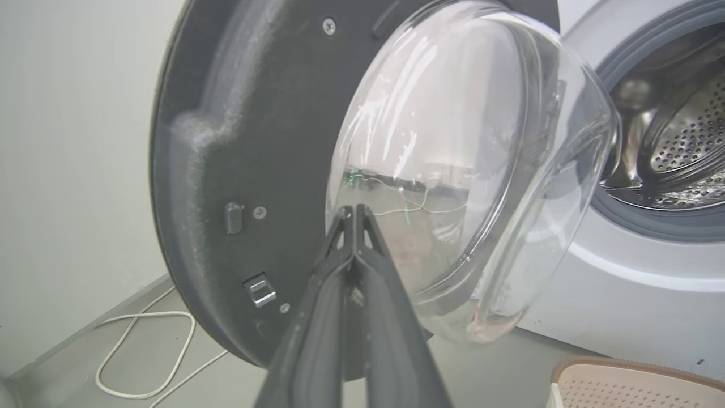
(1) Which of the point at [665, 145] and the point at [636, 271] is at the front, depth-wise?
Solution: point at [636, 271]
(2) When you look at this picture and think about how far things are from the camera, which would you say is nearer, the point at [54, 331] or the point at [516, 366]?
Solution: point at [516, 366]
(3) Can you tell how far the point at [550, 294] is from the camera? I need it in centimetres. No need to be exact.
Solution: 54
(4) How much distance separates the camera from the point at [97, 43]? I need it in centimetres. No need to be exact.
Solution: 61
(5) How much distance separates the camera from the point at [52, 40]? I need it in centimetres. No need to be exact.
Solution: 55
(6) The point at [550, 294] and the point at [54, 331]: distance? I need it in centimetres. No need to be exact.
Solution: 122
